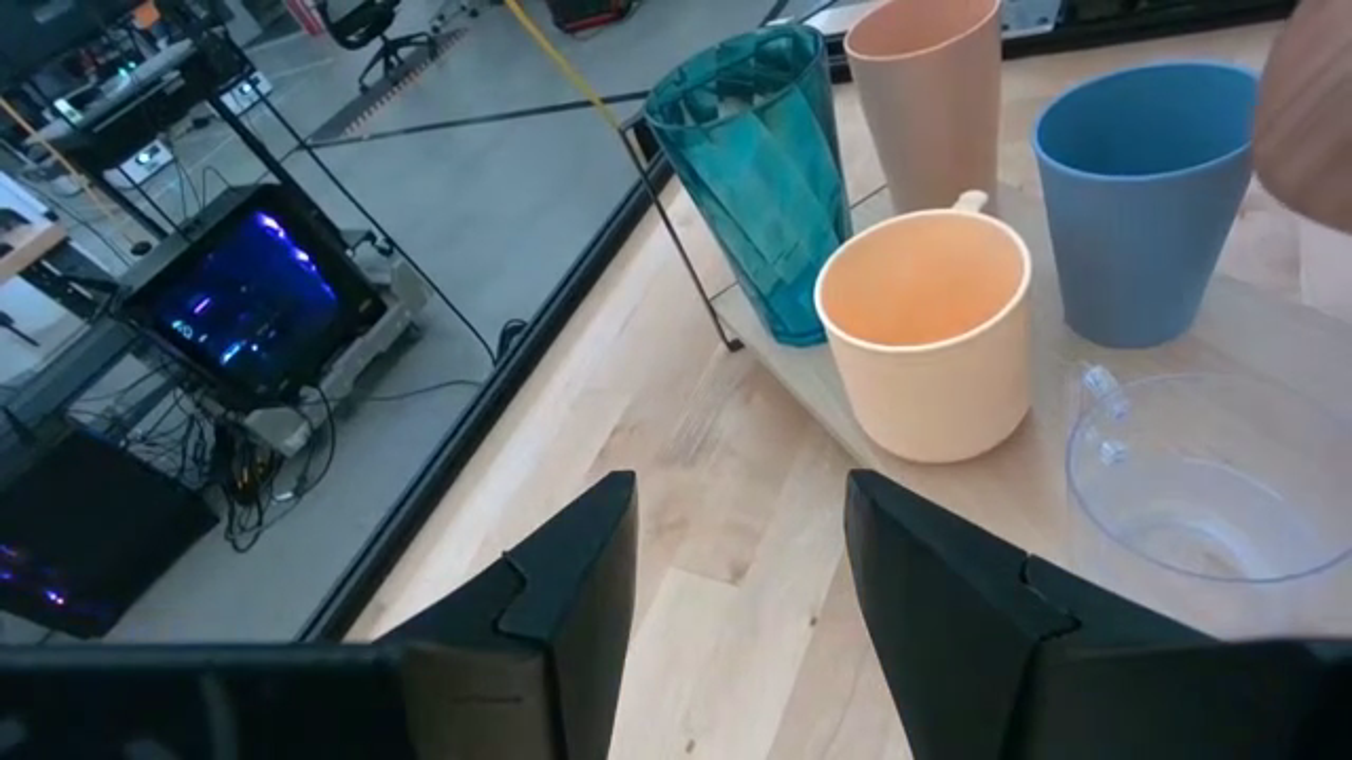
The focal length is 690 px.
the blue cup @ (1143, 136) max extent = 0.122 meters
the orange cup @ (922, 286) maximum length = 0.111 meters
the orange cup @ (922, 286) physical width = 0.075 meters
